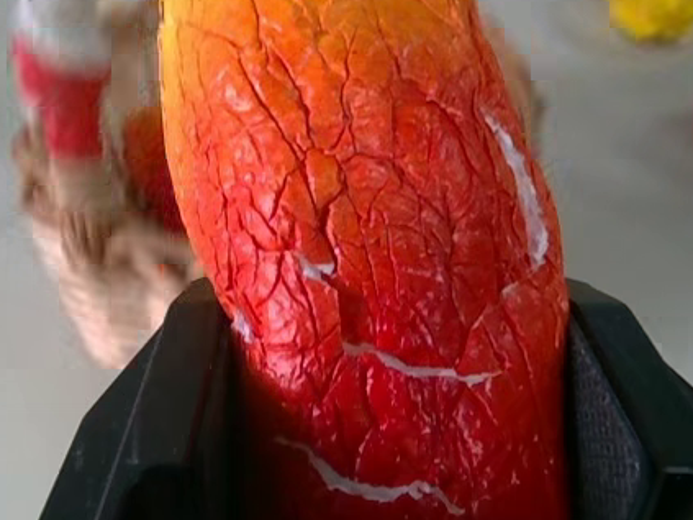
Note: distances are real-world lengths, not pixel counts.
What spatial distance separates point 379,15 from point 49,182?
0.132 m

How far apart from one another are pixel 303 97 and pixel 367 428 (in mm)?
35

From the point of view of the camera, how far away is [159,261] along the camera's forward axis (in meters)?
0.178

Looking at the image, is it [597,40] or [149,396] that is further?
[597,40]

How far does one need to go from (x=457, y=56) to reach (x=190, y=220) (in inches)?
1.40

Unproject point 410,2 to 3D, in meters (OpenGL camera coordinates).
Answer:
(0.007, 0.029, -0.073)

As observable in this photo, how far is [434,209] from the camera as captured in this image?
0.067 meters

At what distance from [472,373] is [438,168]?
0.070 ft

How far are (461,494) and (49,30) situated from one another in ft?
0.423

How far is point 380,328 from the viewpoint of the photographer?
0.065m

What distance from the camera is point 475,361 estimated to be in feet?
0.217

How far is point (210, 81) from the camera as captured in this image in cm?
7.2

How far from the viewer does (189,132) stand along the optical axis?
74 millimetres

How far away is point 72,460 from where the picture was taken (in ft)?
0.202

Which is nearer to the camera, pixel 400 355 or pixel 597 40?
pixel 400 355

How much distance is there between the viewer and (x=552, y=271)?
7.2 cm

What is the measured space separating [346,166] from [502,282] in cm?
2.0

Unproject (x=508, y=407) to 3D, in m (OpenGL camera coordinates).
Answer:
(0.016, -0.015, -0.066)

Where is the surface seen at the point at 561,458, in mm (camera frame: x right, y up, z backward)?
(23, -21, -70)

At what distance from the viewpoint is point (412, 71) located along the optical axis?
70mm
